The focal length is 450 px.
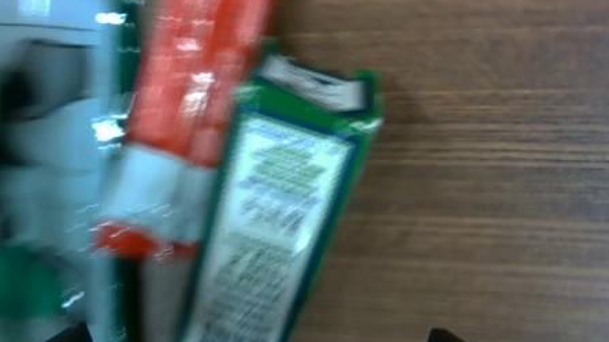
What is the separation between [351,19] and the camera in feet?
0.385

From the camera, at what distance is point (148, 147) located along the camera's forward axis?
113 millimetres

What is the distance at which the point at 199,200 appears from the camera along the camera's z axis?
0.117m

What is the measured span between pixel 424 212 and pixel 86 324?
104 mm

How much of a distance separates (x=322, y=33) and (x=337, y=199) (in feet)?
0.156

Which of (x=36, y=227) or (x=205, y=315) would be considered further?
(x=36, y=227)

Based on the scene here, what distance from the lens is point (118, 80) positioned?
0.379 feet

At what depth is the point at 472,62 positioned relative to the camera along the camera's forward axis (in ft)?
0.386

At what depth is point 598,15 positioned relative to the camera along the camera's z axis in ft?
0.374

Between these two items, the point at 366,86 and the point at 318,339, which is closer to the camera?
the point at 366,86

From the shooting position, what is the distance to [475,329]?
0.130 metres

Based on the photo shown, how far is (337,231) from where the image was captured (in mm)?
128

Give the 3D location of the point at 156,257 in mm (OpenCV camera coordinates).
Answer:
(-46, 27, 133)

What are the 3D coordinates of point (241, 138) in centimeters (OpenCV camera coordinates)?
(-1.3, -0.7, 9.3)

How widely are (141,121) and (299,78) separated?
4.2 centimetres

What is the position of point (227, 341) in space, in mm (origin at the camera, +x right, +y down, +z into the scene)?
(-18, 40, 101)

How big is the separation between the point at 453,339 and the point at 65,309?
4.26 inches

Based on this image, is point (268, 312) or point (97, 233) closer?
point (268, 312)

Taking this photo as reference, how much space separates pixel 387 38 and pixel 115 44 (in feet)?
0.234

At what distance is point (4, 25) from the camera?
0.361 feet

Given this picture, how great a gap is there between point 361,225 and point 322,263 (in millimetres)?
16
